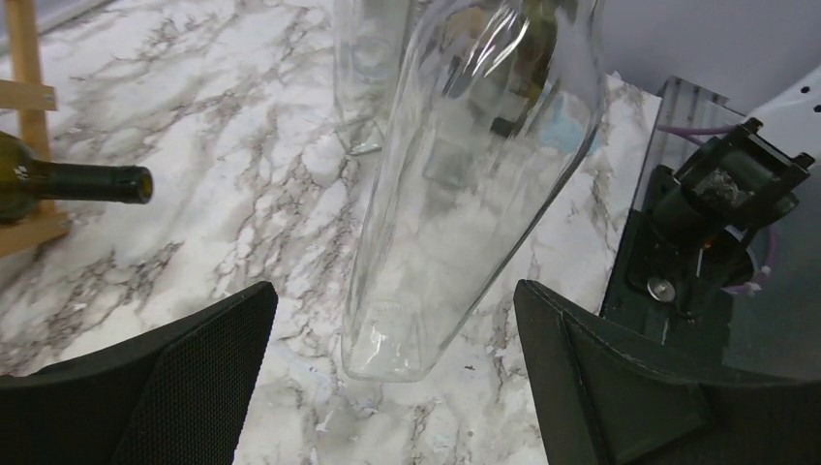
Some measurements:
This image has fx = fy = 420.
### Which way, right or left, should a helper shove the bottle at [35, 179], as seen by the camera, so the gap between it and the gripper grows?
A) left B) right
A) left

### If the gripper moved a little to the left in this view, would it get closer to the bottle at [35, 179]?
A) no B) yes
B) yes

